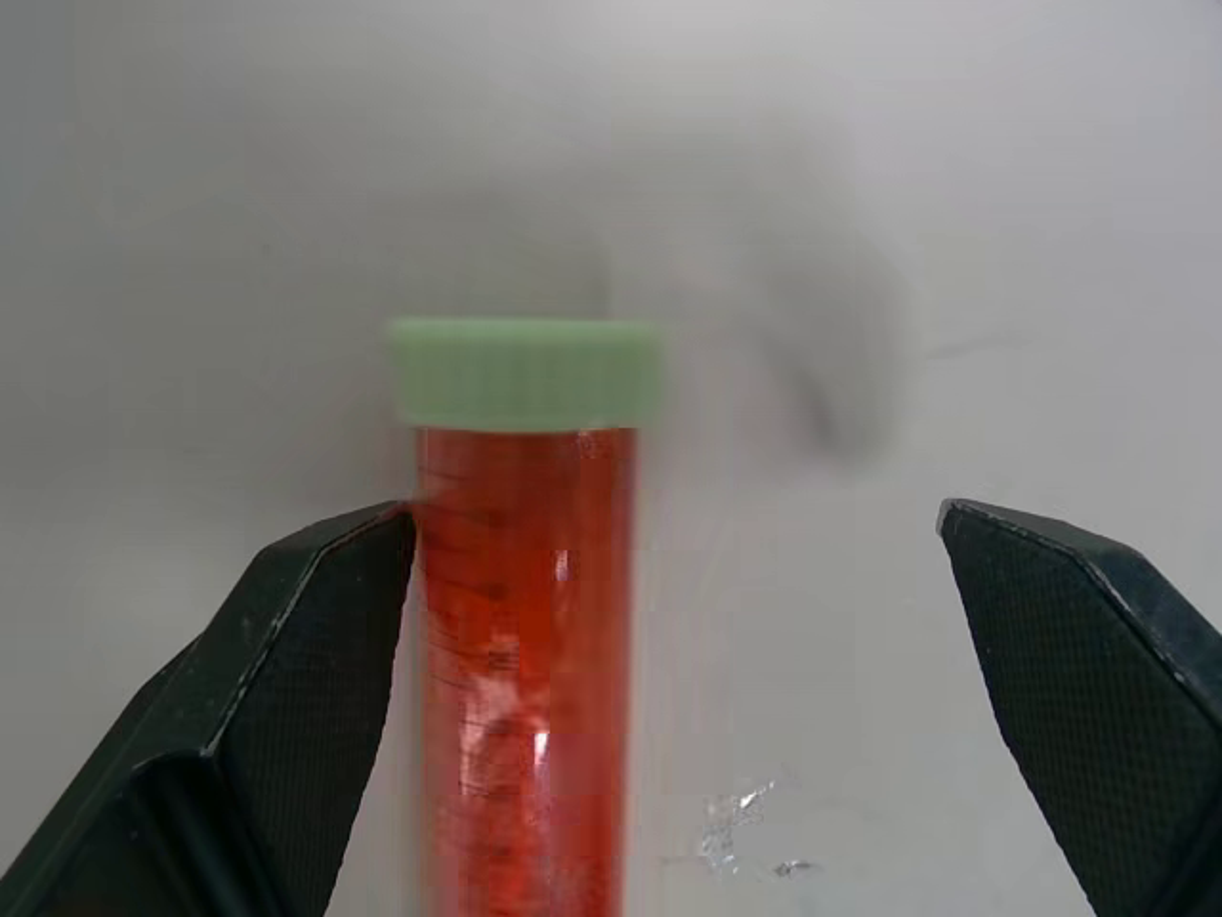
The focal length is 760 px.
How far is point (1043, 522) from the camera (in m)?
0.09
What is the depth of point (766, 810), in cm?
12.9
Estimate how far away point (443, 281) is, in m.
0.10
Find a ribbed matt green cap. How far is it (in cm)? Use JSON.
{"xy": [472, 373], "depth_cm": 8.9}
